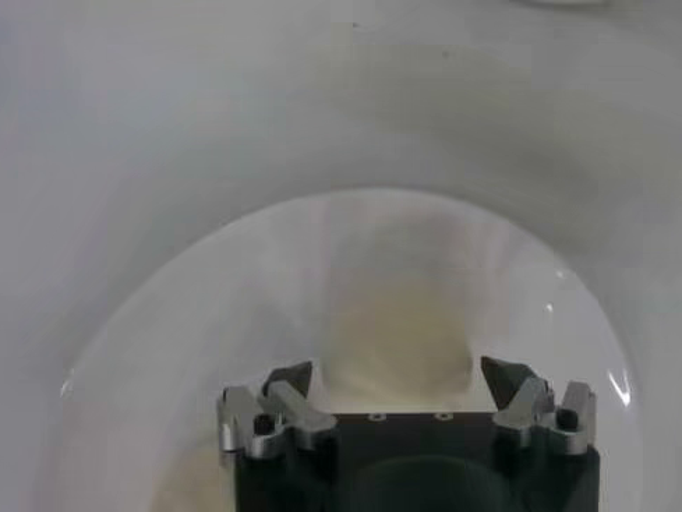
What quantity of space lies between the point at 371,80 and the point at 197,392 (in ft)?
0.581

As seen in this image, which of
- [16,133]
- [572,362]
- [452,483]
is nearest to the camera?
[452,483]

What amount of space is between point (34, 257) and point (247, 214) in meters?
0.095

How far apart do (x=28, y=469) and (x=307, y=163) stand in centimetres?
19.1

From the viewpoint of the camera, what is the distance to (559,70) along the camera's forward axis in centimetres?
25.5

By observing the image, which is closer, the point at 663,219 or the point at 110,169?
the point at 110,169

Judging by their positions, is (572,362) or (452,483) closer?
(452,483)

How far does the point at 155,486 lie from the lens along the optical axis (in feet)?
0.724

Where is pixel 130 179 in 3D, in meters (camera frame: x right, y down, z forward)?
(-0.097, -0.035, 0.221)

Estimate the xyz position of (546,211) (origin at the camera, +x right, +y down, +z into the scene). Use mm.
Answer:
(118, -26, 256)

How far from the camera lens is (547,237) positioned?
0.256m

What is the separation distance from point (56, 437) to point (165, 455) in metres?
0.045

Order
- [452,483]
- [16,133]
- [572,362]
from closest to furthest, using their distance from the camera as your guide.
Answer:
[452,483] → [16,133] → [572,362]

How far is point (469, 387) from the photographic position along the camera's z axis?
0.246 meters

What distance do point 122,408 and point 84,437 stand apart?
1.9 cm

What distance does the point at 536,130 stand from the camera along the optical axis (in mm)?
254

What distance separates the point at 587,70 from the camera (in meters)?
0.258

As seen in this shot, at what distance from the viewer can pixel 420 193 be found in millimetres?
221

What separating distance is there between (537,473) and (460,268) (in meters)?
0.120

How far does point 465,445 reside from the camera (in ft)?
0.465

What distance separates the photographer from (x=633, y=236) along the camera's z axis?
266 millimetres

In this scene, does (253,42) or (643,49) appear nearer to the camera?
(253,42)

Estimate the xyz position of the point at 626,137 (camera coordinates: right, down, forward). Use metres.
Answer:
(0.172, -0.071, 0.263)
